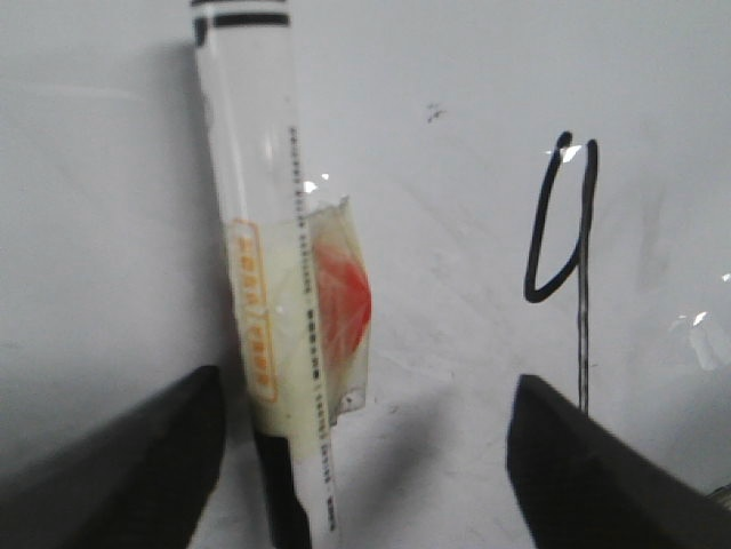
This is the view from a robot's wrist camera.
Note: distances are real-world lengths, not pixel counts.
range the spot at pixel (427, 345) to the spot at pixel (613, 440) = 59 millimetres.
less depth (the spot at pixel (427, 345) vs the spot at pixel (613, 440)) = The spot at pixel (613, 440).
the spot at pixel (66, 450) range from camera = 114 millimetres.
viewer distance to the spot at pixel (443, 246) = 138 millimetres.
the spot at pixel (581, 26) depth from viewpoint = 137 millimetres.
